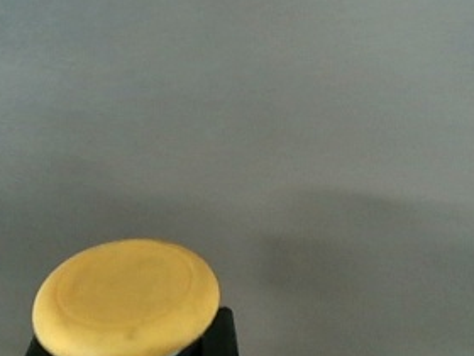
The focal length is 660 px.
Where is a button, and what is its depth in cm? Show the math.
Pixel: (127, 305)
Endpoints: (33, 305), (219, 305)
Size in the image = 219 − 33 = 186 px
Physical size ≈ 3.8 cm
Distance = focal length × physical size / size in the image = 660 × 3.8 / 186 = 13.5 cm
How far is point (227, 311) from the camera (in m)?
0.16
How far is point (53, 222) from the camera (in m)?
0.24
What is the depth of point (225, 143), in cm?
21.8
